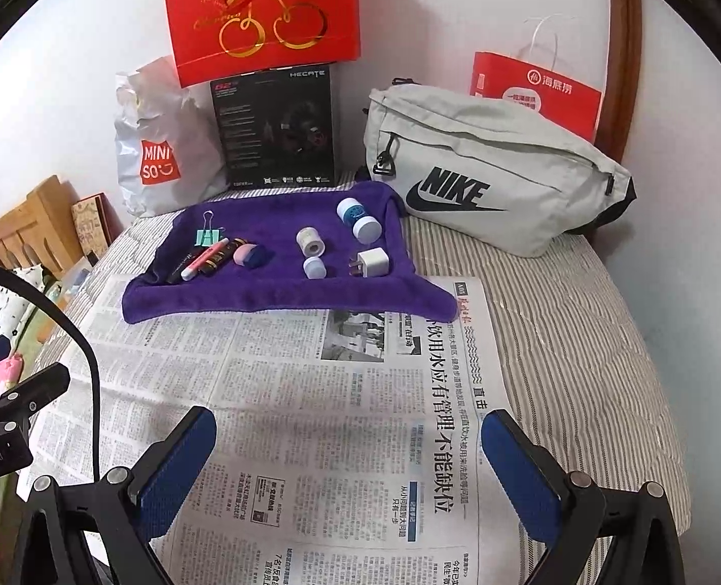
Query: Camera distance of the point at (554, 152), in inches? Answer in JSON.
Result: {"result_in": 12.5}
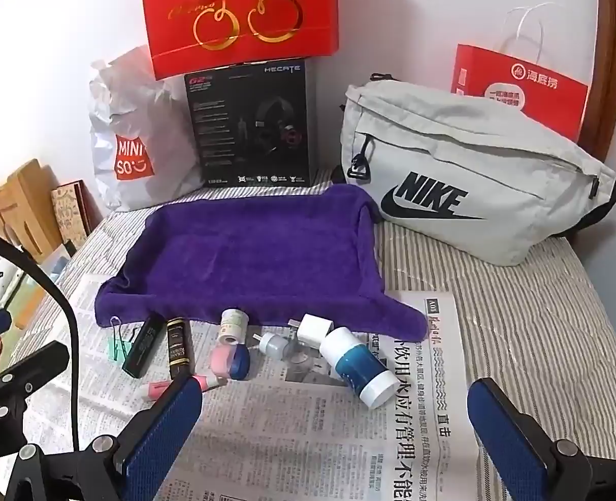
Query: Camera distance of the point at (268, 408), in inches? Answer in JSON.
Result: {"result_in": 10.0}
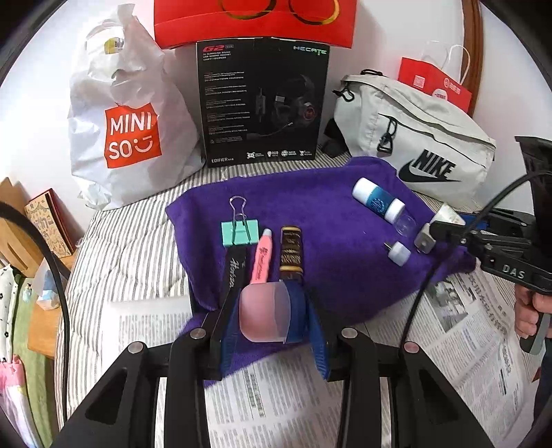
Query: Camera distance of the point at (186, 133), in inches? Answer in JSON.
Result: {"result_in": 11.0}
